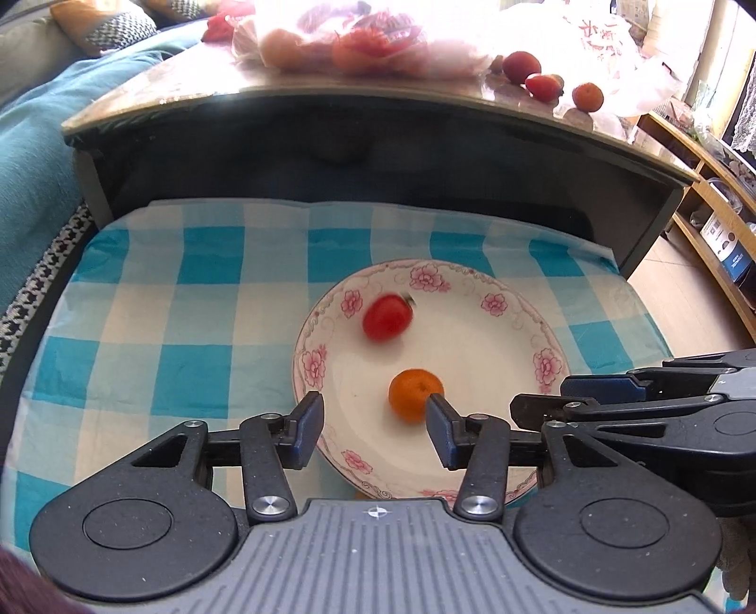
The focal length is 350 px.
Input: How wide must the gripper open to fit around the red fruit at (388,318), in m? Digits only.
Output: 0.034
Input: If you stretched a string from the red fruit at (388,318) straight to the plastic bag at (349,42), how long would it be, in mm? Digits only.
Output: 195
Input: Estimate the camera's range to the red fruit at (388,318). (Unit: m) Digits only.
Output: 0.238
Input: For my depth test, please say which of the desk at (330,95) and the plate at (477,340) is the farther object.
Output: plate
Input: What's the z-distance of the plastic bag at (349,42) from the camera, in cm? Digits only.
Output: 18.3
